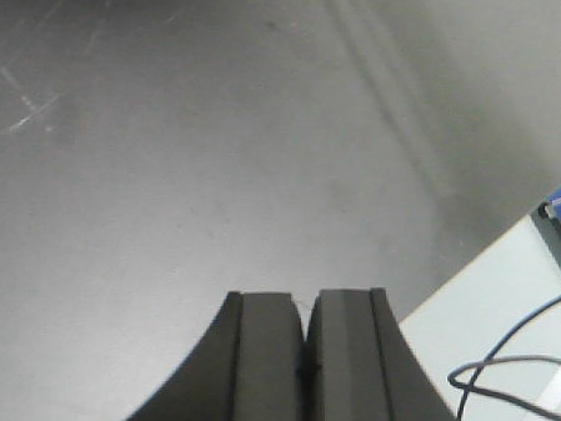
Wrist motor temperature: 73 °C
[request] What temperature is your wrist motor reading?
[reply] My wrist motor is reading 73 °C.
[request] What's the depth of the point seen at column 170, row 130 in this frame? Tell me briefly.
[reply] I'd say 31.5 cm.
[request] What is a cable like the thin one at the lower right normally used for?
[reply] It is normally used to carry electrical power or signals.
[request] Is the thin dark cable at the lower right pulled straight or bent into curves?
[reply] It is bent into curves.
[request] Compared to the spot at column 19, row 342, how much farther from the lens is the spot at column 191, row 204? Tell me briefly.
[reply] About 6.0 cm further away.
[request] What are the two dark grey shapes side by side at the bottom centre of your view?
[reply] Your gripper's fingers
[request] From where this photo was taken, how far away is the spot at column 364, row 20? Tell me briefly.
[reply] Its depth is about 42.6 cm.
